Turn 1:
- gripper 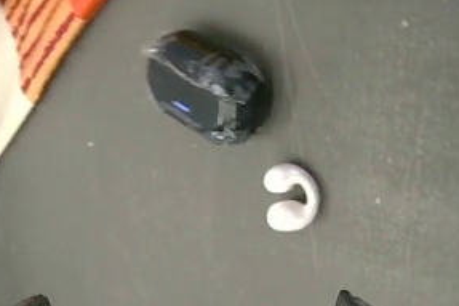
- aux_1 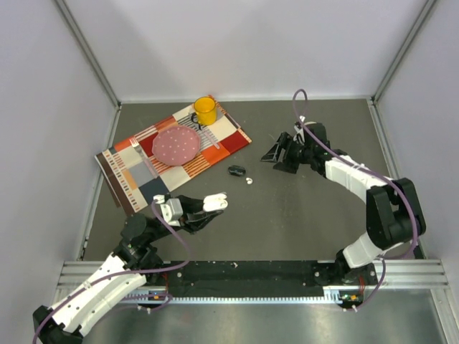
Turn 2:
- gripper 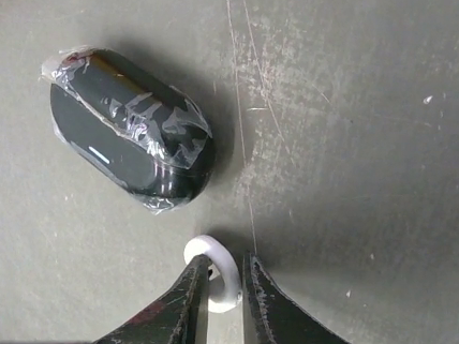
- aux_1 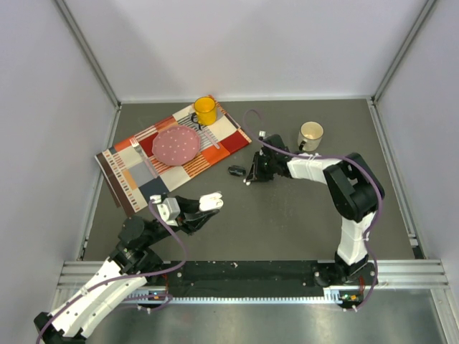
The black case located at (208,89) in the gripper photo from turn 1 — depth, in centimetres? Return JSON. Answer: {"answer_cm": 26}
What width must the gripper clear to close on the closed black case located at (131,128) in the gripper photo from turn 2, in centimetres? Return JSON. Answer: {"answer_cm": 4}
